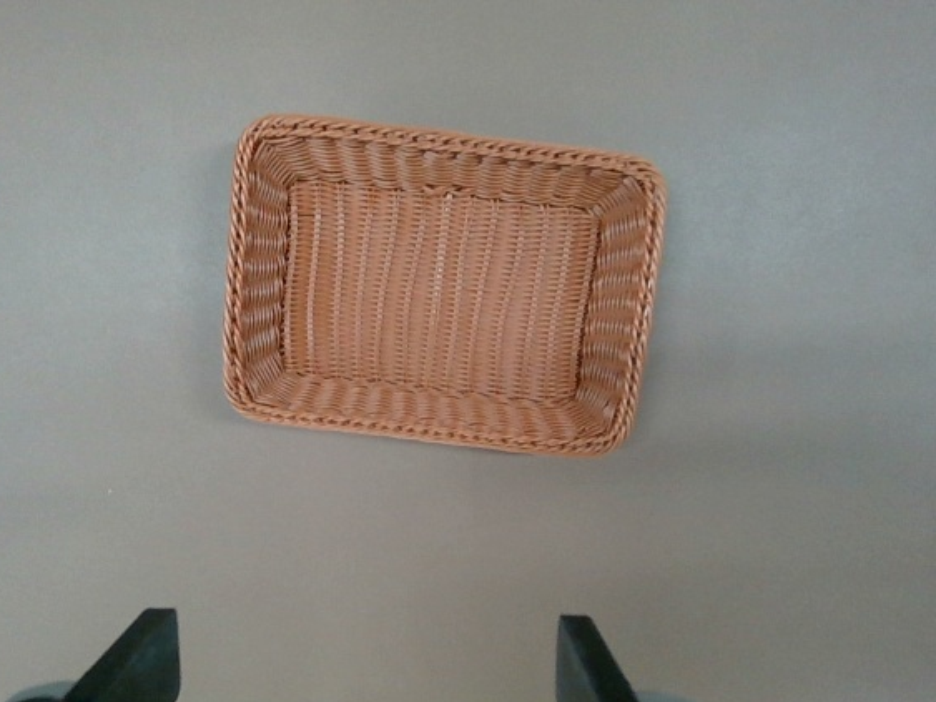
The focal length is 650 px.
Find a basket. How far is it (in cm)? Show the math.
Location: (443, 286)
Edge pixels: (228, 262), (651, 311)
Apparent span = √((651 - 228)² + (311 - 262)²) = 426 px
Real span ≈ 30.8 cm
Distance from the camera = focal length · real span / apparent span = 650 · 30.8 / 426 = 47.0 cm
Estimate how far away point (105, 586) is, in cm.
56.5
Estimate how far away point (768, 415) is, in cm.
54.1
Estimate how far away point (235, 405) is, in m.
0.48
